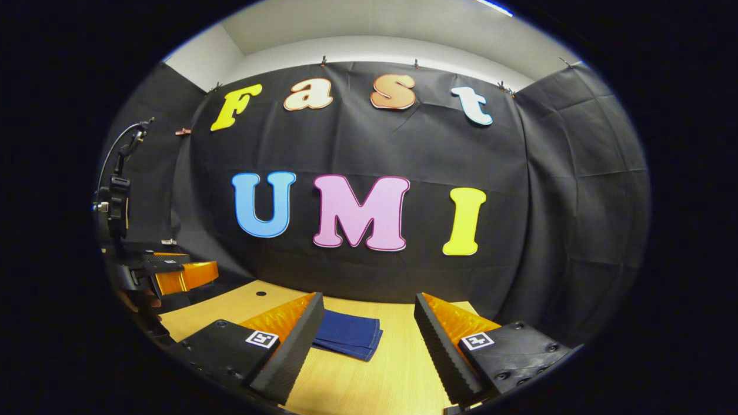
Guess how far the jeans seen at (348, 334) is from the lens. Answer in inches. 20.8 inches
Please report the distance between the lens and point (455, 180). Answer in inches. 27.4 inches
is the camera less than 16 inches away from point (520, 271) no
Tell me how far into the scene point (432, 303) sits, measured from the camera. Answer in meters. 0.117 meters
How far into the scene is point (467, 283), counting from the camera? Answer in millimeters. 706 millimeters
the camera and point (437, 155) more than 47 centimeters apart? yes
